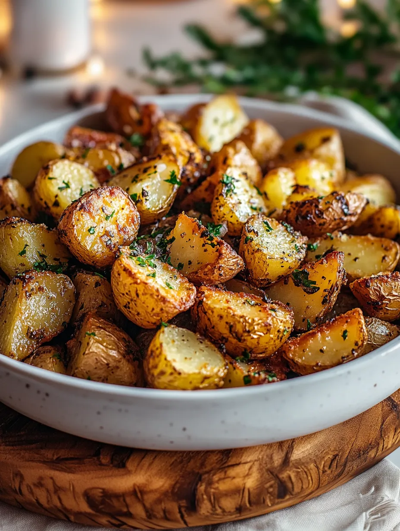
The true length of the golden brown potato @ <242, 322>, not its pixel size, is 1.9 inches.
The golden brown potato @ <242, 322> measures 1.2 inches across.
